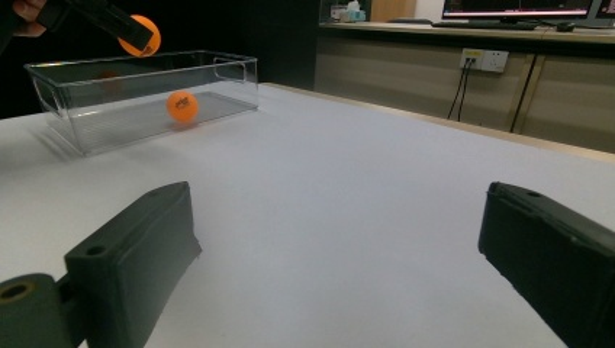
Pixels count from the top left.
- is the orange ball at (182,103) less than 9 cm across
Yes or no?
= yes
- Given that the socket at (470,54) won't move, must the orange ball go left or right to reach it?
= right
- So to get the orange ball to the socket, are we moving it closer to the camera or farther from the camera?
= farther
